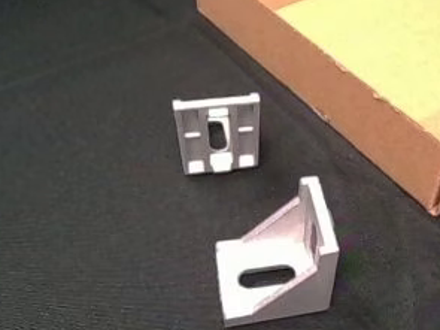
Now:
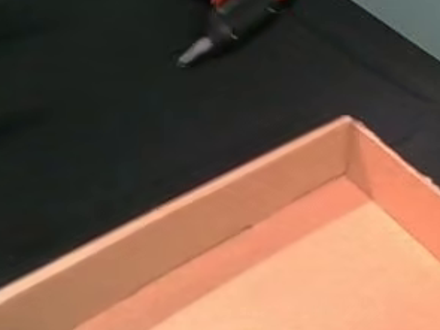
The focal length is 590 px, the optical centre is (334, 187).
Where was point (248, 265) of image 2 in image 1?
out of view
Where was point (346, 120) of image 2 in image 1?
out of view
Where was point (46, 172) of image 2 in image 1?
out of view
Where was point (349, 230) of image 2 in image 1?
out of view
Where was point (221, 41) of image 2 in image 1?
out of view
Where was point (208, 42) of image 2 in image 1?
out of view
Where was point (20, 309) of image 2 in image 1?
out of view
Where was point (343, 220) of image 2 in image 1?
out of view
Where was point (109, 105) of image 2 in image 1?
out of view
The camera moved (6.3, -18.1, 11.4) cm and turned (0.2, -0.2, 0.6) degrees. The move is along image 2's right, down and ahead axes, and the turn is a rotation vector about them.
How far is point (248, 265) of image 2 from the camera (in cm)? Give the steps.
Match in image 1: out of view, so can't triangulate
Depth: about 28.7 cm
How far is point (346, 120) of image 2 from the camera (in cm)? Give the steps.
Match in image 1: out of view, so can't triangulate
Depth: about 30.7 cm
